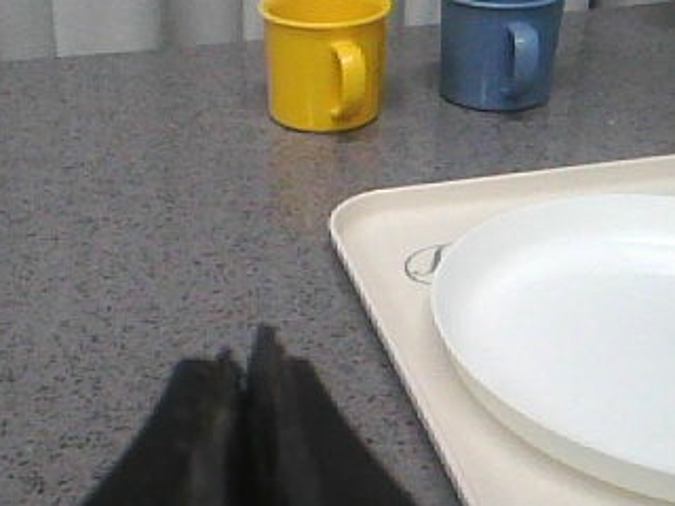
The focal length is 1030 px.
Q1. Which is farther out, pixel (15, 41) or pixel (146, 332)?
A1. pixel (15, 41)

